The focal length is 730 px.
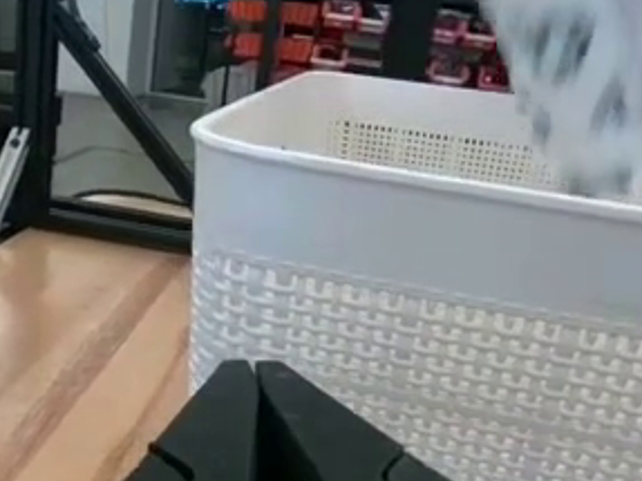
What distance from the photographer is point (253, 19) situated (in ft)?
8.404

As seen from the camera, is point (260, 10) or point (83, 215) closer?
point (83, 215)

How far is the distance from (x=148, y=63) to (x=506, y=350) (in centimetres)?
478.9

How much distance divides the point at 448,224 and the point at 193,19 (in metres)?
4.747

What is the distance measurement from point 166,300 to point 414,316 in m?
0.498

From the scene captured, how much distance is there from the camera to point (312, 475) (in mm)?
72

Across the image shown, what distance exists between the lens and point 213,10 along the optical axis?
4593 millimetres

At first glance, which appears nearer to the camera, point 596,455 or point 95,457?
point 596,455

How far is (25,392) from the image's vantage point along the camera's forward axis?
0.438 meters

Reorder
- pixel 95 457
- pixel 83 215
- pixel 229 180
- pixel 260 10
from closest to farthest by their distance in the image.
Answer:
pixel 229 180 → pixel 95 457 → pixel 83 215 → pixel 260 10

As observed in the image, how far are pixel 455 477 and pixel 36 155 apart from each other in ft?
2.186

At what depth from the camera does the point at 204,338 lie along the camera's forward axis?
165 mm

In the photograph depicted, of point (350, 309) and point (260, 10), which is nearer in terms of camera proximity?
point (350, 309)

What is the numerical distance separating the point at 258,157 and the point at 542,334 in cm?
6.6

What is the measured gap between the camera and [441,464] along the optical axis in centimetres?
16.7

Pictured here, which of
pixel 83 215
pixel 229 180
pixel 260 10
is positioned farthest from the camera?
pixel 260 10

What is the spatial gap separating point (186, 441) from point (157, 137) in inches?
26.91

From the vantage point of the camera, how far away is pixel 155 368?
505mm

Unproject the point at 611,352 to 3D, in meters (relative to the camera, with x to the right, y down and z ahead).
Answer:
(0.055, 0.022, 0.151)

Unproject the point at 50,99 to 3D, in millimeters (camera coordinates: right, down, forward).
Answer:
(-280, -147, 714)

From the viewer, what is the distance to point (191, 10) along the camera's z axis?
4577 mm

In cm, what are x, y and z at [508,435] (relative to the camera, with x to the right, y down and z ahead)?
(3.8, 4.1, 16.1)

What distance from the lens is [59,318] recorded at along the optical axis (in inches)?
21.63
